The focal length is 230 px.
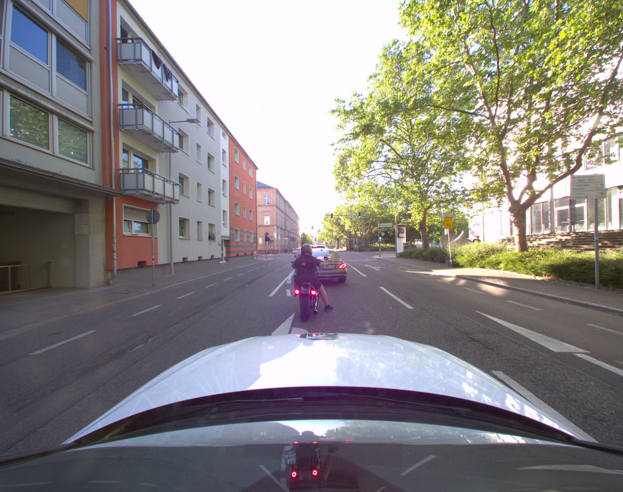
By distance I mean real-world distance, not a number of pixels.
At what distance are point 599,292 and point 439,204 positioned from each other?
66.1ft

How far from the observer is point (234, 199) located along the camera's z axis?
77.9ft

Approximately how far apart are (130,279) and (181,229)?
5.32 m

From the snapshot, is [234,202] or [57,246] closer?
[57,246]

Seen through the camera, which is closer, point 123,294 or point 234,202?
point 123,294

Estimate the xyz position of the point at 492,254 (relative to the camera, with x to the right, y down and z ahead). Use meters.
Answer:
(9.43, 0.51, 12.41)

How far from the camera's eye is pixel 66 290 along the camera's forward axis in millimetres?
8394

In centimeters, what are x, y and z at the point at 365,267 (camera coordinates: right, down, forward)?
(356, 157, 1663)

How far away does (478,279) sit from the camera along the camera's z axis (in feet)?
33.0

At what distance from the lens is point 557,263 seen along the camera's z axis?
872cm

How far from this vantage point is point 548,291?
23.6ft

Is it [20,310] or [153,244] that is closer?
[20,310]

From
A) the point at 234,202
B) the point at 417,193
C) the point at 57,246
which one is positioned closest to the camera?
the point at 57,246

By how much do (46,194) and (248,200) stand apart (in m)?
20.4

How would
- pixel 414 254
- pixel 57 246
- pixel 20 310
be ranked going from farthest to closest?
pixel 414 254 > pixel 57 246 > pixel 20 310

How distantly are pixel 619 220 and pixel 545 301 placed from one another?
63.6 feet

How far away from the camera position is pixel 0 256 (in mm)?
9086

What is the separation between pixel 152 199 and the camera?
450 inches

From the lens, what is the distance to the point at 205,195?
57.7 ft

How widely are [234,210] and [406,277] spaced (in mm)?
18494

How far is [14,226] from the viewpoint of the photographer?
9.09 m

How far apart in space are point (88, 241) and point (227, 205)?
13.4m

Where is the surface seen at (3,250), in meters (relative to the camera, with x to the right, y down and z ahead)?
(-12.19, 0.21, 9.11)
